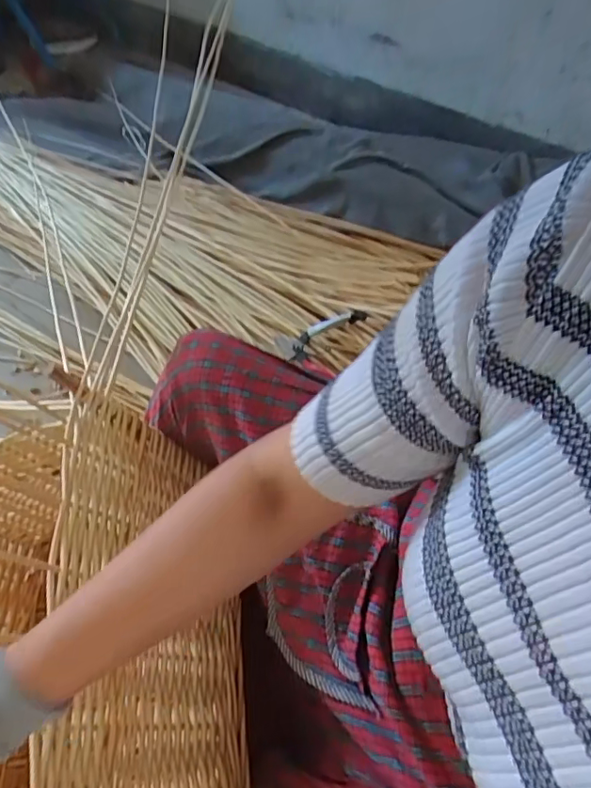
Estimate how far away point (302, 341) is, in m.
1.02
